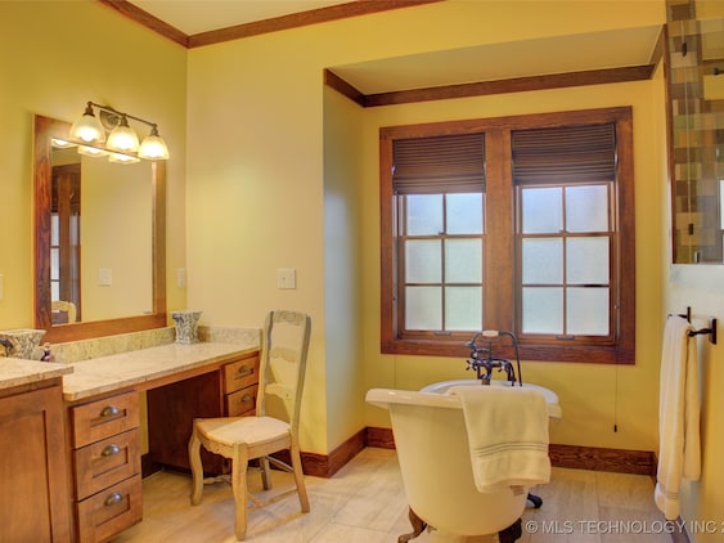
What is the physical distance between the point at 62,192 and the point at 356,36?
1833 millimetres

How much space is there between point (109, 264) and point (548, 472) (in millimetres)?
2447

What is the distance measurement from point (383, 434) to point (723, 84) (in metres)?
2.81

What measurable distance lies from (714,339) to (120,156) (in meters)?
2.93

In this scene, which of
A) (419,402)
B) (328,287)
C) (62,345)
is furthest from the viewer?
(328,287)

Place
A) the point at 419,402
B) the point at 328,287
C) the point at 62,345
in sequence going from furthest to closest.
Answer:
the point at 328,287, the point at 62,345, the point at 419,402

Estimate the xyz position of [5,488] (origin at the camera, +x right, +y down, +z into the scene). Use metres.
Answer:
(-1.26, 0.77, 1.85)

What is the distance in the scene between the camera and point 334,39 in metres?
3.16

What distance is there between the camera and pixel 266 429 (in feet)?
8.77

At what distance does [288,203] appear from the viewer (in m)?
3.27

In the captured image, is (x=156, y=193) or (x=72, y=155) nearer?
(x=72, y=155)

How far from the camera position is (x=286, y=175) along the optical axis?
10.7 feet

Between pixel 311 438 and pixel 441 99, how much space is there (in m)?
2.36

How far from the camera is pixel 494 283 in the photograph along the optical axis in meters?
3.53

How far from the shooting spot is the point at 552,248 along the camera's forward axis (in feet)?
11.5

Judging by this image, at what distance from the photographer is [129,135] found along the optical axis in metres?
2.93

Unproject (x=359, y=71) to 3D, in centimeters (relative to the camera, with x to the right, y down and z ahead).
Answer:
(-2, -122, 326)

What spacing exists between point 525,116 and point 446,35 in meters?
0.83

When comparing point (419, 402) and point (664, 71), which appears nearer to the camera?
point (419, 402)

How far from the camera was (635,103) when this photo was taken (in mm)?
3265

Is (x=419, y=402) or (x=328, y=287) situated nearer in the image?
(x=419, y=402)

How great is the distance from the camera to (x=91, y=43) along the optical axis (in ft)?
9.30

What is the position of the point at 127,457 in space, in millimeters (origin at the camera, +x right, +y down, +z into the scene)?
(-1040, 826, 2343)
